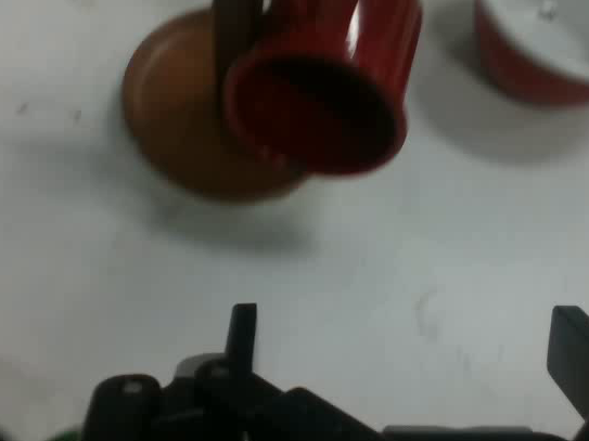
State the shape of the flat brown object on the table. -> Round, like a disk
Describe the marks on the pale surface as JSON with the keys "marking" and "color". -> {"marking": "faint smudges and scuffs", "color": "gray"}
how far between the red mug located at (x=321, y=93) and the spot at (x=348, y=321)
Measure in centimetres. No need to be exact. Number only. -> 14
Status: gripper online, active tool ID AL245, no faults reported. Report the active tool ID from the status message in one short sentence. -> The active tool ID is AL245.
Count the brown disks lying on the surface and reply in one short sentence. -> There is one brown disk.
